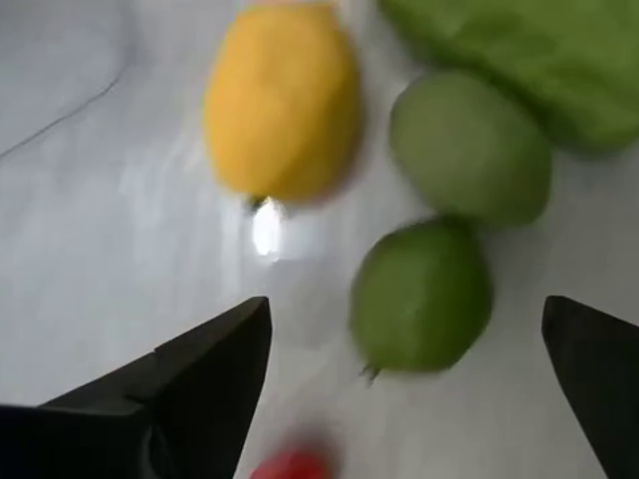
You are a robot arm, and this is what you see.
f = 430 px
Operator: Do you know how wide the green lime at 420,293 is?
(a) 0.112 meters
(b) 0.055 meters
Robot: (b) 0.055 meters
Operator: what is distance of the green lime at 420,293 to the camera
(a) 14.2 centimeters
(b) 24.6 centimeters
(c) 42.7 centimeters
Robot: (a) 14.2 centimeters
